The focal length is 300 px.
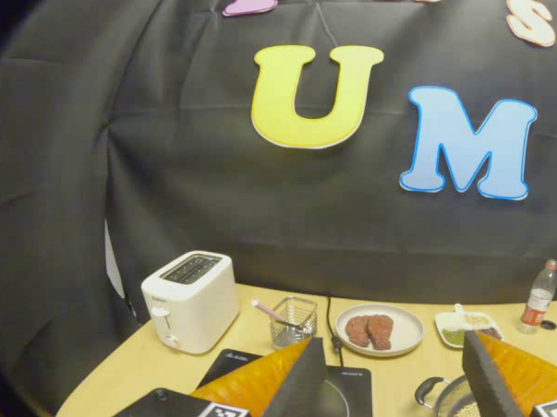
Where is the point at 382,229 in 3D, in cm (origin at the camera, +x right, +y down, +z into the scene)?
(27.9, 6.5, 75.8)

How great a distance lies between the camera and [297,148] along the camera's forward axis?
0.768m

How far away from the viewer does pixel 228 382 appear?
0.345 ft

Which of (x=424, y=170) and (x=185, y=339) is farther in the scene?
(x=424, y=170)

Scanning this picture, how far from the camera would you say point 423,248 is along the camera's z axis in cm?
73.1

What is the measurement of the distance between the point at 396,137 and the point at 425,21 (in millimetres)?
418

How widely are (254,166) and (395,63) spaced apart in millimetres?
496

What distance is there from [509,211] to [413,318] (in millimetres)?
434

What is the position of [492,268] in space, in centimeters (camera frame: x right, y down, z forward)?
(59.7, 20.3, 66.4)

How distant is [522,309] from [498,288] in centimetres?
11.1

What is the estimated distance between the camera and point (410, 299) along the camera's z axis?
0.773 meters

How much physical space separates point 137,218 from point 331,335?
0.746m

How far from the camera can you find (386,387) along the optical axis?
1.437 ft

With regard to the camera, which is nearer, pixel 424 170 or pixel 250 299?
pixel 424 170

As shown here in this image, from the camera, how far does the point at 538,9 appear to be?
0.471 m

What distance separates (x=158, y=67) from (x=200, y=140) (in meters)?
0.359

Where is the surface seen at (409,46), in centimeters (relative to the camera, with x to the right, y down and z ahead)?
(31.1, -51.2, 63.6)

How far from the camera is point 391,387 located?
1.428 ft

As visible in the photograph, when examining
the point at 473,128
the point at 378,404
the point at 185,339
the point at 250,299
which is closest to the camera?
the point at 378,404

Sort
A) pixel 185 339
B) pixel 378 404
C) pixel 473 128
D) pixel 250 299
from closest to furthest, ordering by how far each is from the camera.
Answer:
pixel 378 404 < pixel 185 339 < pixel 473 128 < pixel 250 299

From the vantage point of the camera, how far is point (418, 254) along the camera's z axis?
0.738 metres

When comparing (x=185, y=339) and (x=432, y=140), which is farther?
(x=432, y=140)

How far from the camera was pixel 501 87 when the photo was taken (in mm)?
576
